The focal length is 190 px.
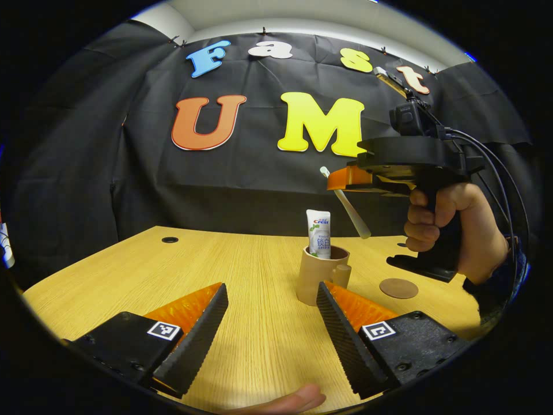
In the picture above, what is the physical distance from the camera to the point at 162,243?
449 mm

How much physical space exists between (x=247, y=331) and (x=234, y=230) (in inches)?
18.90

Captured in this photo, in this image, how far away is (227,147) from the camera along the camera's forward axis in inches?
23.96

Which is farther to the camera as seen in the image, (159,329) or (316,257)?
(316,257)

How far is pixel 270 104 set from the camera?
60.8 cm

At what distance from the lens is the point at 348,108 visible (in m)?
0.603

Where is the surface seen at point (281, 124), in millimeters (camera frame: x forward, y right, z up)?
(610, 20, 342)

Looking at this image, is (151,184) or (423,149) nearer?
(423,149)

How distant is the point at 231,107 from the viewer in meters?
0.606

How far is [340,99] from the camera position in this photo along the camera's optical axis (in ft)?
1.969

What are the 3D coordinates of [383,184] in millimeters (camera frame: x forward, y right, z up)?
(188, 124, 31)

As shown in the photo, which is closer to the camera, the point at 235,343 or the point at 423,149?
the point at 423,149

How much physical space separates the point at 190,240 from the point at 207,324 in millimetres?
481

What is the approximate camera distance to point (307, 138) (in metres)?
0.609

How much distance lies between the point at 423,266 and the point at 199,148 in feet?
2.341

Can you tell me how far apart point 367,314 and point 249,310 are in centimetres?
19.7

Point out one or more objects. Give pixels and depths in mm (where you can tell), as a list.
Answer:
- white plastic toothbrush (349, 207)
- flat round brown coaster (398, 288): 278 mm
- small side handle (343, 274): 221 mm
- light wood-grain counter (231, 259): 412 mm

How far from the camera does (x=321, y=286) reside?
138mm
